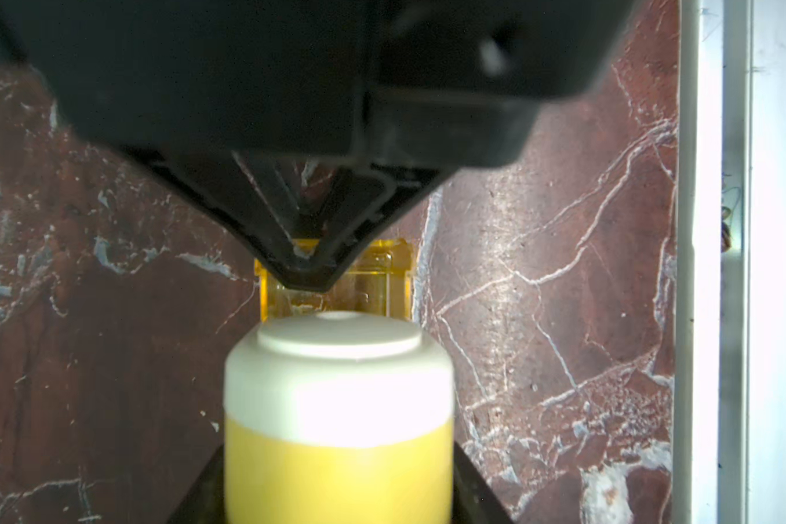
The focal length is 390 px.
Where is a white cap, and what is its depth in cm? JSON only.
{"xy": [343, 379], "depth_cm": 6.4}
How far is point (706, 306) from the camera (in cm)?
14.2
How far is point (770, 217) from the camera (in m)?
0.14
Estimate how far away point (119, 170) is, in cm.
15.4
